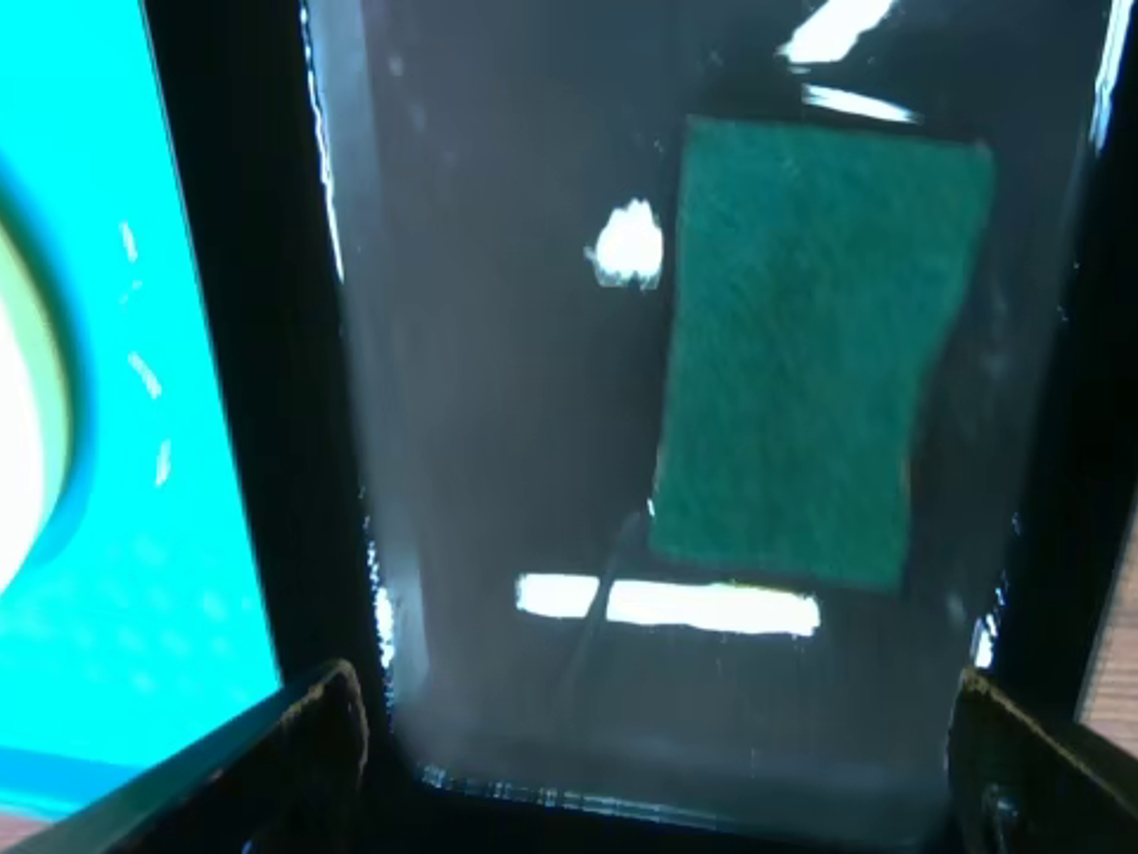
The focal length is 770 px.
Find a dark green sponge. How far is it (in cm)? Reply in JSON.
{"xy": [830, 214], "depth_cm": 16.9}
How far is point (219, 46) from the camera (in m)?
0.15
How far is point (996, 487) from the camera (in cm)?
18.5
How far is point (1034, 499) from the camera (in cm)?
18.2
